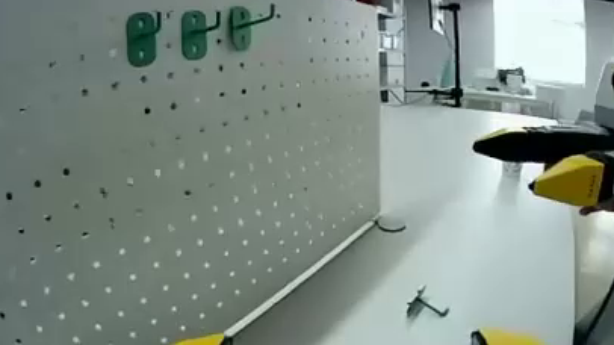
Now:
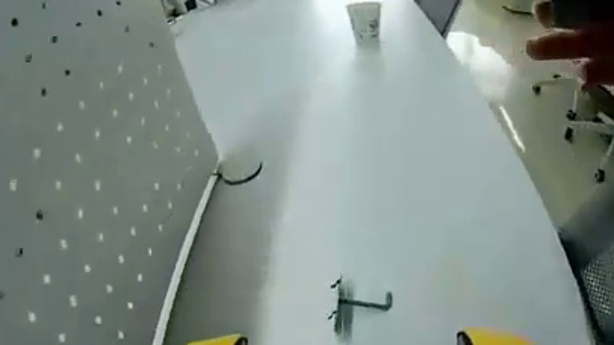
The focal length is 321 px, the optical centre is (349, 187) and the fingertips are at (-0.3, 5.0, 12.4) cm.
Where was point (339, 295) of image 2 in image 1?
[417, 295]
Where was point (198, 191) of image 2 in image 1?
[357, 225]
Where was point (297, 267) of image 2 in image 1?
[401, 281]
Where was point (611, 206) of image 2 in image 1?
[608, 304]
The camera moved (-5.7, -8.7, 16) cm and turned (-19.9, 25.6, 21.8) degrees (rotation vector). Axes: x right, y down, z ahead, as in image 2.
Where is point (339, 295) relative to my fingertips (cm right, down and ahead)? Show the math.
Match in image 1: (417, 295)
Lens distortion: small
Without the rotation = (417, 295) rotated by (19.9, -25.6, -21.8) degrees = (286, 176)
Disparity in y = 176 − 295 = -119 px
Pixels from centre = 176 − 187 = -11 px
Depth = (focal length × move down − pixels from centre × move ahead) ÷ disparity = (321 × (-8.7) − (-11) × 16) ÷ (-119) = (-2792.7 − (-176)) ÷ (-119) = -2616.7 ÷ (-119) = 22.0 cm
Right of the camera ≈ -0.7 cm
Down from the camera ≈ 7.6 cm
From the fingertips = (right, down, depth) − fingertips = (-0.7, 7.6, 22.0) − (-0.3, 5.0, 12.4) = (-0.4, 2.6, 9.6) cm
Is that point where the fingertips would close? no
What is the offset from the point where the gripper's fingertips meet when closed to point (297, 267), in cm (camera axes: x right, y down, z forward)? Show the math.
Match in image 1: (401, 281)
Lens distortion: small
Without the rotation = (401, 281) rotated by (19.9, -25.6, -21.8) degrees = (267, 170)
Disparity in y = 170 − 267 = -97 px
Pixels from centre = 170 − 187 = -17 px
Depth = (focal length × move down − pixels from centre × move ahead) ÷ disparity = (321 × (-8.7) − (-17) × 16) ÷ (-97) = (-2792.7 − (-272)) ÷ (-97) = -2520.7 ÷ (-97) = 26.0 cm
Right of the camera ≈ -4.4 cm
Down from the camera ≈ 6.6 cm
From the fingertips = (right, down, depth) − fingertips = (-4.4, 6.6, 26.0) − (-0.3, 5.0, 12.4) = (-4.1, 1.6, 13.6) cm
Is that point where the fingertips would close? no
